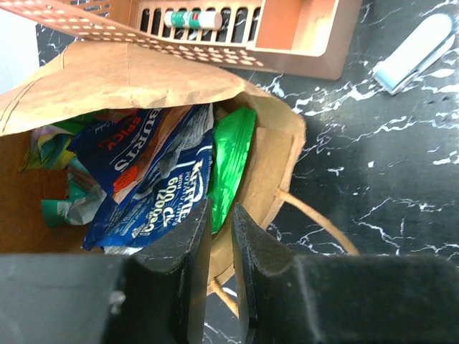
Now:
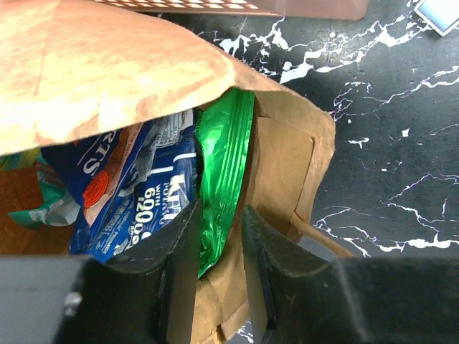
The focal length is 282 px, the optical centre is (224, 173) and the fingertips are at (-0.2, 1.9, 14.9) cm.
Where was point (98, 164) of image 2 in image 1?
[127, 163]
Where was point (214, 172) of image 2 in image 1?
[223, 161]
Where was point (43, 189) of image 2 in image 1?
[70, 188]
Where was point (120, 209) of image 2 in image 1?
[137, 205]
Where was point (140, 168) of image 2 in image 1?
[163, 168]
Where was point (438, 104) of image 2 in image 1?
[393, 144]
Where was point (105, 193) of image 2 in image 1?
[134, 180]
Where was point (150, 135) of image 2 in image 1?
[174, 143]
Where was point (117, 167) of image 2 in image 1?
[145, 163]
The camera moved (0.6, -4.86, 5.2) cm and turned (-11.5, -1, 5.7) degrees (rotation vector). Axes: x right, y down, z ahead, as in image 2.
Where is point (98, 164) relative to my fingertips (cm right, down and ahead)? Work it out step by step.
In image 1: (127, 163)
Lens distortion: small
With the camera's turn undone = (127, 163) rotated by (11.5, 1, -5.7) degrees = (127, 115)
Disparity in y = 115 - 164 = -49 px
Pixels from centre = 115 - 173 = -58 px
Depth = (focal length * move down - pixels from centre * move ahead) / disparity = (282 * (-4.86) - (-58) * 5.2) / (-49) = (-1370.52 - (-301.6)) / (-49) = -1068.92 / (-49) = 21.8 cm
Right of the camera = (x - centre x) * depth / focal length = (98 - 224) * 21.8 / 282 = -9.7 cm
Down from the camera = (y - centre y) * depth / focal length = (164 - 173) * 21.8 / 282 = -0.7 cm
Offset = (right, down, depth) - fingertips = (-9.7, -0.7, 21.8) - (-0.2, 1.9, 14.9) = (-9.5, -2.6, 6.9) cm
Between the fingers? no
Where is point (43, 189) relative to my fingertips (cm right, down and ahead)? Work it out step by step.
In image 1: (70, 188)
Lens distortion: small
With the camera's turn undone = (70, 188) rotated by (11.5, 1, -5.7) degrees = (75, 146)
Disparity in y = 146 - 189 = -43 px
Pixels from centre = 146 - 173 = -27 px
Depth = (focal length * move down - pixels from centre * move ahead) / disparity = (282 * (-4.86) - (-27) * 5.2) / (-43) = (-1370.52 - (-140.4)) / (-43) = -1230.12 / (-43) = 28.6 cm
Right of the camera ~ -18.6 cm
Down from the camera ~ 1.6 cm
Offset = (right, down, depth) - fingertips = (-18.6, 1.6, 28.6) - (-0.2, 1.9, 14.9) = (-18.4, -0.3, 13.7) cm
Between the fingers? no
